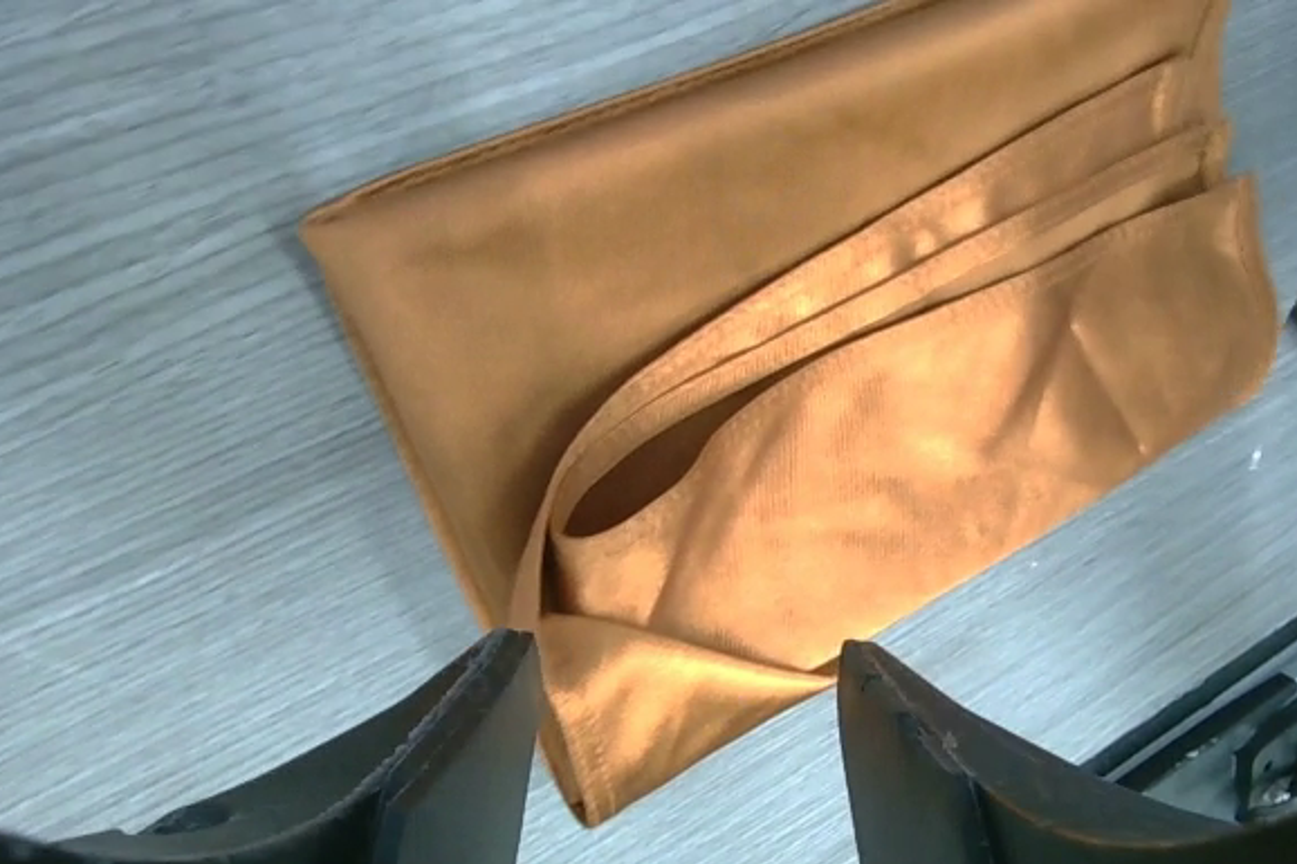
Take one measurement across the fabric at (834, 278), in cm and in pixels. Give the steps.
True span ≈ 15.0 cm
Opposite edges: (736, 61), (970, 576)
Span in pixels = √((970 − 736)² + (576 − 61)²) = 566 px
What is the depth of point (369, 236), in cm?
16.5
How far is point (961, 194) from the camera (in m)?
0.224
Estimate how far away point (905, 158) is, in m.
0.214
